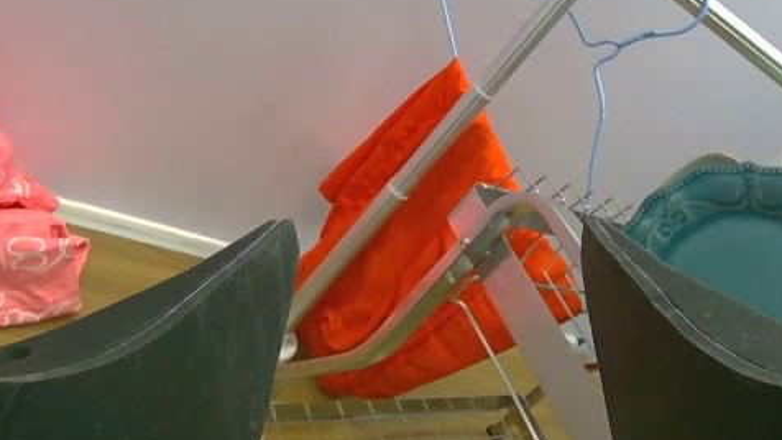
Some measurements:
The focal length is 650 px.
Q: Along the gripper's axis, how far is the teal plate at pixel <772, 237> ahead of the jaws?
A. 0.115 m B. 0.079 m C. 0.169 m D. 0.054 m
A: C.
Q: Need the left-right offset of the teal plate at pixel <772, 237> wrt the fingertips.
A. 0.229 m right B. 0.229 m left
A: A.
